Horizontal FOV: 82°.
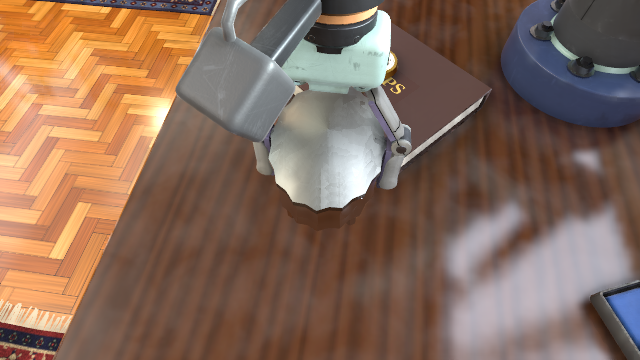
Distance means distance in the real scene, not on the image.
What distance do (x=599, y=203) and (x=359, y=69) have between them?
0.31 m

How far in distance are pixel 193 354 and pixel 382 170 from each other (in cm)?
19.9

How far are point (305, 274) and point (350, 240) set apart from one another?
0.163 feet

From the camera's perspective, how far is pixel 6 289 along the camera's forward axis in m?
1.10

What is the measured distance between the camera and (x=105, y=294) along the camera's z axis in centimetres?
30.4

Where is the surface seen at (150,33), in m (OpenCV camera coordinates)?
(-0.789, -0.682, 1.721)

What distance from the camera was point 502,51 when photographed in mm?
451

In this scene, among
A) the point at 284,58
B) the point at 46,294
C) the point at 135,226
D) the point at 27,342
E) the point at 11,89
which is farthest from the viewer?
the point at 11,89

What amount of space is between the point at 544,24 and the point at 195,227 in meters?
0.41

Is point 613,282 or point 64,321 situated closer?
point 613,282

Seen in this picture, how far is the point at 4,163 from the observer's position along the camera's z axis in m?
1.34

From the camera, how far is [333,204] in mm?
207

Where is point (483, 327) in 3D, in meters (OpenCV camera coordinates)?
(0.128, 0.115, 0.290)

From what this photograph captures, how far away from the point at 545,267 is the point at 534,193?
0.07 m

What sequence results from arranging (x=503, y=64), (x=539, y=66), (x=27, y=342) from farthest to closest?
(x=27, y=342)
(x=503, y=64)
(x=539, y=66)

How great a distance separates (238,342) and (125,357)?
0.09m

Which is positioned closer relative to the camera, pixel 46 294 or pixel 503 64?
pixel 503 64

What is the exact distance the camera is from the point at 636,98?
35.6 centimetres

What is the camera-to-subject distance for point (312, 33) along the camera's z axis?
162 millimetres

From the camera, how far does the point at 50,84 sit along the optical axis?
1549mm

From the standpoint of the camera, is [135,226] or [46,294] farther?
[46,294]

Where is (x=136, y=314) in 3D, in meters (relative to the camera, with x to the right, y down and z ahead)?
(-0.147, 0.108, 0.296)

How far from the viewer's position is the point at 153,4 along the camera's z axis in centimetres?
183.0
